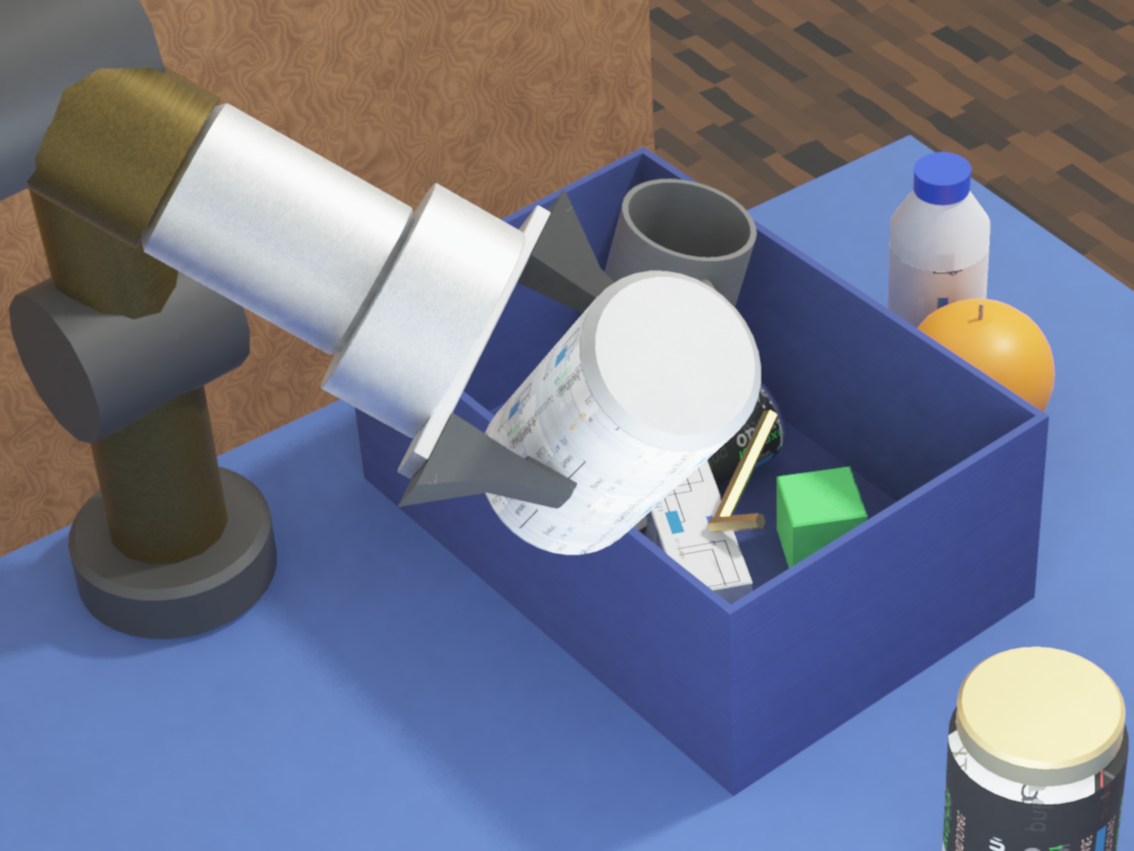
Tell me the distance from the viewpoint to the hex key at [739, 481]. Answer in m.
Around 1.38 m.
The jar at [1036, 755]: more than 1.9 m from the lens or not? Write 1 for yes and 0 for no.
0
From where the camera is, is the spot at pixel [948, 86] the more distant one compared to the spot at pixel [39, 549]? Write 1 for yes and 0 for no.
1
How far does the camera sit from the block at [816, 511]? Answer in m.
It's roughly 1.39 m from the lens.
